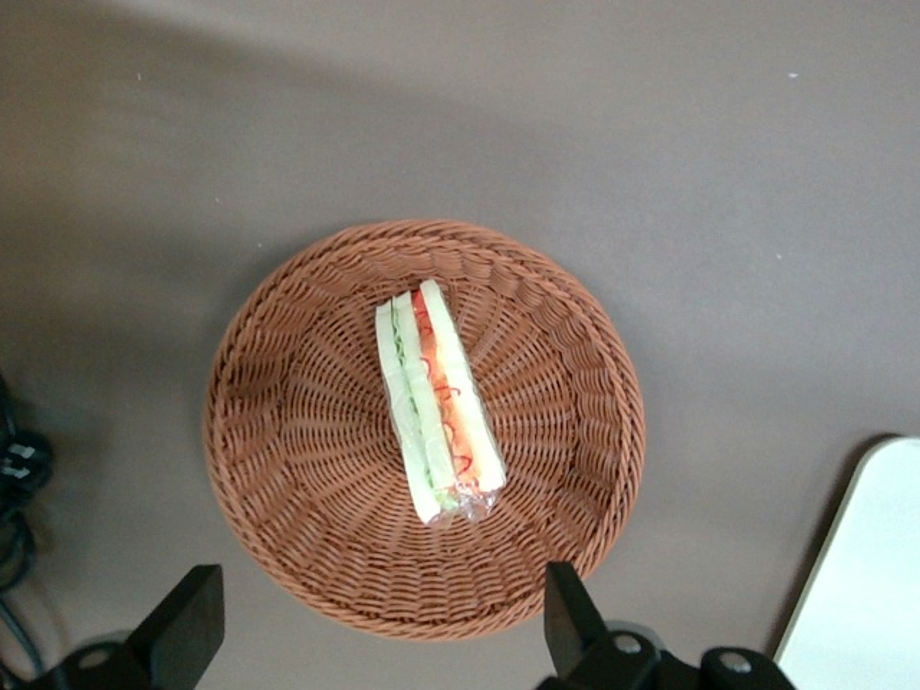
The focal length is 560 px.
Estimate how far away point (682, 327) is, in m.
0.405
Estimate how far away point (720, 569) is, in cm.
44.0
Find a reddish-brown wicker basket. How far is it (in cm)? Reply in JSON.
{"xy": [288, 431], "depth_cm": 41.4}
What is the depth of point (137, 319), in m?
0.412
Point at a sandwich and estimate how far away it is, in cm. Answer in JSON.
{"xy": [436, 406], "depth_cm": 31.7}
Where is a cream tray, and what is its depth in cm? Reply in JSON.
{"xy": [880, 577], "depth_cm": 43.3}
